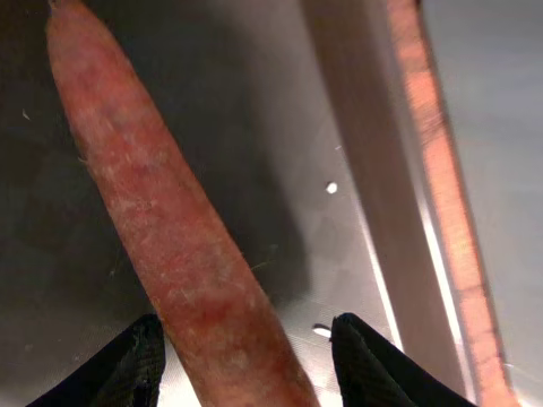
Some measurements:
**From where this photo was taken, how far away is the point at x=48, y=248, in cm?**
8.7 cm, roughly.

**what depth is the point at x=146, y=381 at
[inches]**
I'd say 3.2 in.

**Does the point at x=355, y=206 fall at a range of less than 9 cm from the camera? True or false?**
False.

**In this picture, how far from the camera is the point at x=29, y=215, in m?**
About 0.085 m.

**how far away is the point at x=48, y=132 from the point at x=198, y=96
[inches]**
It comes to 1.5 in.

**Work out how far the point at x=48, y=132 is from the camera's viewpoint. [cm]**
It's about 8.4 cm away.

